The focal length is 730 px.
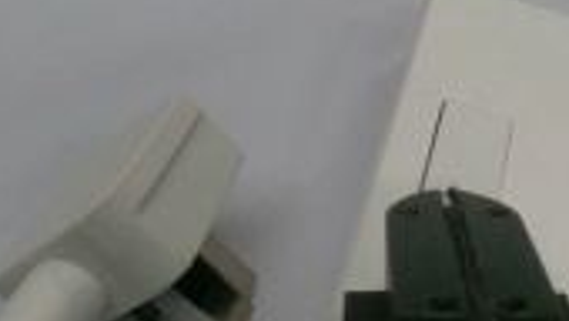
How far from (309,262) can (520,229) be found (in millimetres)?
60

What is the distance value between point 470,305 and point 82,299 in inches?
2.20

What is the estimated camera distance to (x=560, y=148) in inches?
5.15

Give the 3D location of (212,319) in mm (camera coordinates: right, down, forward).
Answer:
(-12, 26, 120)

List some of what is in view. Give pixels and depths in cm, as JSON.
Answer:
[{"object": "white plug", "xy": [138, 222], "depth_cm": 10.4}]

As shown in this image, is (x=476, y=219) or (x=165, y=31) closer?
(x=476, y=219)

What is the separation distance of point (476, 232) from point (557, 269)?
0.118ft

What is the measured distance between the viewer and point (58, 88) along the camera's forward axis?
16.3cm

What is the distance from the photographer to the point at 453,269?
0.267 feet

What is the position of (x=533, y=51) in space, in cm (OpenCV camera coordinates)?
(5.1, -2.2, 14.5)

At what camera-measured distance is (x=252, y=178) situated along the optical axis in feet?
0.500

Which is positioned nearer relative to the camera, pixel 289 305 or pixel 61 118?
pixel 289 305

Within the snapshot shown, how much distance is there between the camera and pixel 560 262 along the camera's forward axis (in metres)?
0.117

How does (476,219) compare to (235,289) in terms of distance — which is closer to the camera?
(476,219)

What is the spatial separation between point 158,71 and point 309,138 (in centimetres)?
3.7

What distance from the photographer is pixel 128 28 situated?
174 mm

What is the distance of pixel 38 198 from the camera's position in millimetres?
147

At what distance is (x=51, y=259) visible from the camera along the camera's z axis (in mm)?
106
